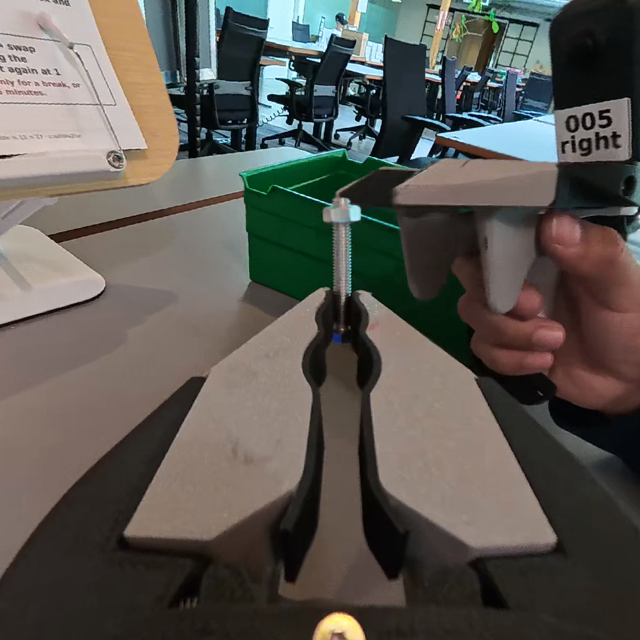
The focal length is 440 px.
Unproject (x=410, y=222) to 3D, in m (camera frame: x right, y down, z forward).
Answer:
(0.042, -0.044, 0.198)

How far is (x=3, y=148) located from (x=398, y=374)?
0.934 ft

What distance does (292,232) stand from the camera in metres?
0.387

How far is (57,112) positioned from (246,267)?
211 millimetres

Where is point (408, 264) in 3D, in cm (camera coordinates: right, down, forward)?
(4.3, -2.6, 20.4)

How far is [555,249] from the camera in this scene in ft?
0.599

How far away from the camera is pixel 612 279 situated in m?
0.193

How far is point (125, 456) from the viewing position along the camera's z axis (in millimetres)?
78

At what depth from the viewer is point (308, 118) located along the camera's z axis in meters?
3.849

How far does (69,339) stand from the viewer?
32.9 cm

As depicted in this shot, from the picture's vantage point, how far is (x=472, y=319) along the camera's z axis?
234 mm

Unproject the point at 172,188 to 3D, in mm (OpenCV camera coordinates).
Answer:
(-197, -182, 635)

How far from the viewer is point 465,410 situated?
85 millimetres

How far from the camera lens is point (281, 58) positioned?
3719mm
